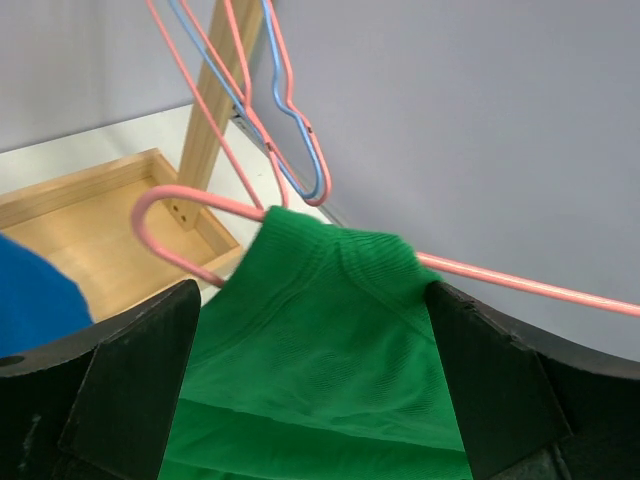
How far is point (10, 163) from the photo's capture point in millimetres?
582

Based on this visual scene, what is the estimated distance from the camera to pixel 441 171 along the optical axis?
26.28 inches

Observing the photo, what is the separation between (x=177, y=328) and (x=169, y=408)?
0.025 metres

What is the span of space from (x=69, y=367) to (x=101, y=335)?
19 mm

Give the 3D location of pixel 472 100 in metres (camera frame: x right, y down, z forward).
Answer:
(0.227, -0.216, 0.583)

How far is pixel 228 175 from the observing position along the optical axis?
2.423ft

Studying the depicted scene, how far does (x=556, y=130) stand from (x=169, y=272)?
1.920 ft

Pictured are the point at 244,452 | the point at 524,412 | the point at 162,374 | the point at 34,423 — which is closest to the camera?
the point at 34,423

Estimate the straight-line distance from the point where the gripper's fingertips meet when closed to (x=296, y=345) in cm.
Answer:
3.5

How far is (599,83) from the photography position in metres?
0.475

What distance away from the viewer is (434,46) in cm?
58.3

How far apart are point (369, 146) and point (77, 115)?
1.655 feet

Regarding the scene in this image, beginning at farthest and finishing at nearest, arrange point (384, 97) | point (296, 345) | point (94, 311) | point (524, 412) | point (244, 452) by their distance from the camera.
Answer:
point (384, 97) > point (94, 311) > point (244, 452) > point (296, 345) > point (524, 412)

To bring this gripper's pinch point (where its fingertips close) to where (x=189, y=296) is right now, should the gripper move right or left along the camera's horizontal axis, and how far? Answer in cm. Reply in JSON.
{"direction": "left", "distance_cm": 4.5}

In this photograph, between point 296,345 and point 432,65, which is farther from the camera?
point 432,65

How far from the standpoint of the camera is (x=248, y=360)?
178 mm

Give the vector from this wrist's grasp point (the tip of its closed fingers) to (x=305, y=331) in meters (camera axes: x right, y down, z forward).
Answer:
(-0.005, 0.018, 0.017)

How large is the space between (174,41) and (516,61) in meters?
0.546

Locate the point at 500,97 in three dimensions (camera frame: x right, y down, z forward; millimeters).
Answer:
(258, -210, 556)

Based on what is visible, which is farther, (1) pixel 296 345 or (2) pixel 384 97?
(2) pixel 384 97

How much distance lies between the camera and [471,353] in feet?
0.372

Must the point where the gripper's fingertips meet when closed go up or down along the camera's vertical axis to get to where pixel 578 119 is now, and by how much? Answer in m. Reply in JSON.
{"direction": "up", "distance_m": 0.182}

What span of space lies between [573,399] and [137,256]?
59.6 cm

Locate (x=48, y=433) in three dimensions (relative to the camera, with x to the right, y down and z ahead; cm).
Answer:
(-4.8, 3.3, 6.7)

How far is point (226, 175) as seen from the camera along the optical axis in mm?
737

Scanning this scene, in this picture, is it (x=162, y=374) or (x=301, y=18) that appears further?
(x=301, y=18)

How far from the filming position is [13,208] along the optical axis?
1.676 feet
